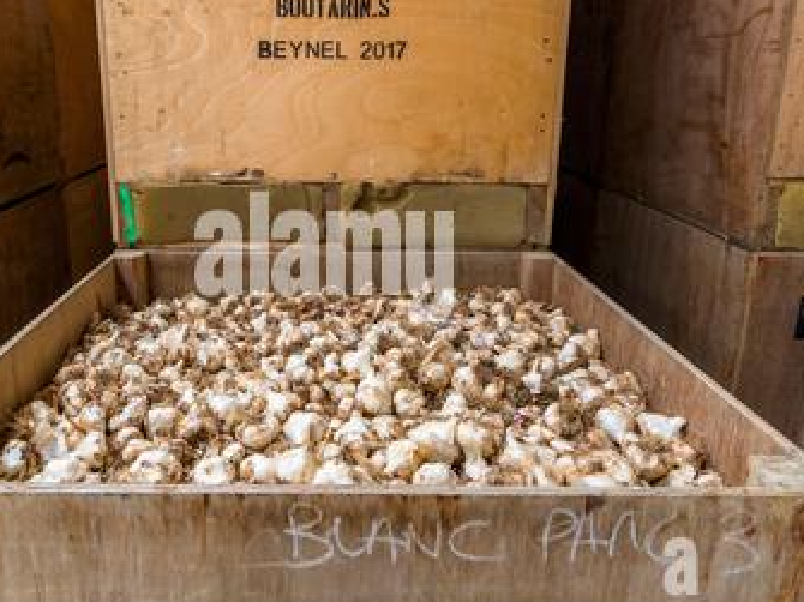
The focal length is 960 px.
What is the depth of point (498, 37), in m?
1.985
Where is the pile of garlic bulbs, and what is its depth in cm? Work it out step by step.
Position in the image: (351, 399)
Opposite edges: (27, 406), (682, 420)
Span in pixels = √((682 - 27)² + (420 - 406)²) = 655 px
Physical span ≈ 100.8 cm
Depth = focal length × physical span / span in pixels = 960 × 100.8 / 655 = 147.7 cm
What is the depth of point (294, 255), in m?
2.057
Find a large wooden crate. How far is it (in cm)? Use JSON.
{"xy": [342, 531], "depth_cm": 106.9}
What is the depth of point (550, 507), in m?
1.061
